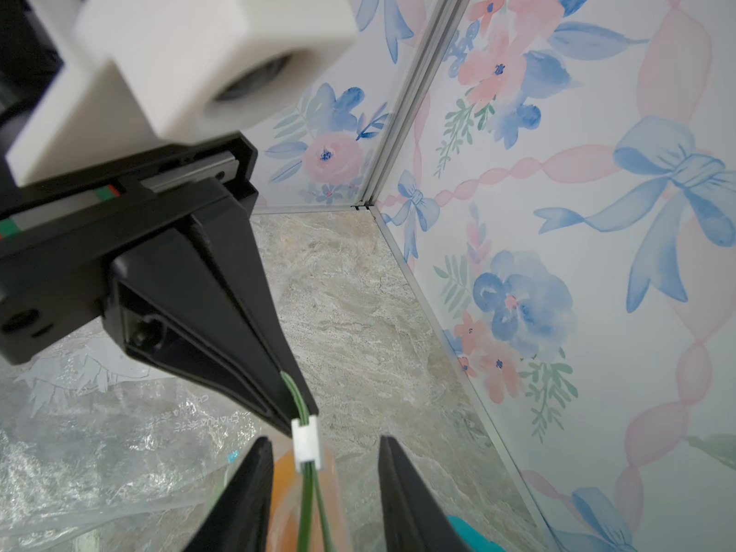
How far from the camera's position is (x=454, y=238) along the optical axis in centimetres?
58.9

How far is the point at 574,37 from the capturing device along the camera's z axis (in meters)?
0.41

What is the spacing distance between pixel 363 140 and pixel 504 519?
65.5 centimetres

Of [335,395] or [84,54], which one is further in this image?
[335,395]

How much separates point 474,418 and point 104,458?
51.2cm

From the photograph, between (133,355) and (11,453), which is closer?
(133,355)

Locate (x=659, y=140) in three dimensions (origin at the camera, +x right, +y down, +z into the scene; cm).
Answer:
(29.3, -12.8, 35.5)

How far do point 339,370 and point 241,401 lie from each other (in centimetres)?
38.2

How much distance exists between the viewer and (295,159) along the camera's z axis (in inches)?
24.75

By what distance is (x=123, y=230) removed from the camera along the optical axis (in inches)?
3.04

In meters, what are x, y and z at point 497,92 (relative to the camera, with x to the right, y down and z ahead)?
(0.190, -0.258, 0.493)

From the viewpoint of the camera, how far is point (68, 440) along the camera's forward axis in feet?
1.01

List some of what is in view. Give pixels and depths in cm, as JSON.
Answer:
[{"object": "white slider", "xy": [306, 442], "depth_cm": 9.4}]

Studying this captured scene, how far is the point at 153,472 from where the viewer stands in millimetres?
323

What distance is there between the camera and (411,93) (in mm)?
596

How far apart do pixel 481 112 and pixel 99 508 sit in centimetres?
69.3

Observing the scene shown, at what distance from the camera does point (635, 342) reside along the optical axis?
389mm

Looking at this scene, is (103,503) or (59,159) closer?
(59,159)
